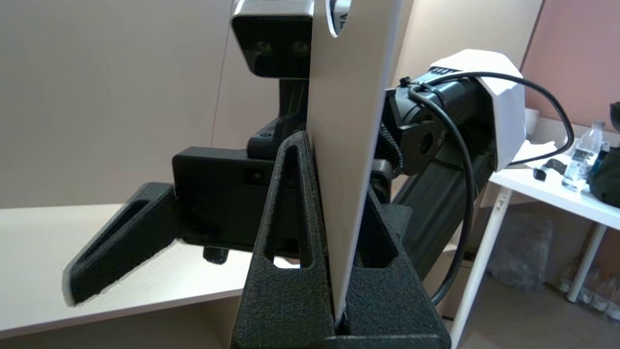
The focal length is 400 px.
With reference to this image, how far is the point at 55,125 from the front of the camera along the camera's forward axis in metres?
0.890

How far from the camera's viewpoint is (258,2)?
170 millimetres

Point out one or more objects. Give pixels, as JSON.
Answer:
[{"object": "bottle", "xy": [575, 158]}]

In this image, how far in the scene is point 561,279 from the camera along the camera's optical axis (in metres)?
1.917

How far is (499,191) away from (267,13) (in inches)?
50.20

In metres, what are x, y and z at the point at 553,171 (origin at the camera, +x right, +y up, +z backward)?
(0.799, 0.011, -1.402)

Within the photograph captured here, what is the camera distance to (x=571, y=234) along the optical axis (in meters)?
1.857

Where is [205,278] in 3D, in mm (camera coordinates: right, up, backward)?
(-228, -224, -866)

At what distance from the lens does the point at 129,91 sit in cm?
95.8

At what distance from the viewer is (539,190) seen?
1.171 metres

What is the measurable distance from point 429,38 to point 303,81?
3.943 feet

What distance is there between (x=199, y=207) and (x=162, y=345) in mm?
1022

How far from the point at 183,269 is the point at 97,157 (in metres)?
0.371

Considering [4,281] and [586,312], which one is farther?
[586,312]

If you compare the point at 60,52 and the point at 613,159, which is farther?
the point at 613,159

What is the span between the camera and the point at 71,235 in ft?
2.864

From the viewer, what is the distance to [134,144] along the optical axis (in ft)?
3.326
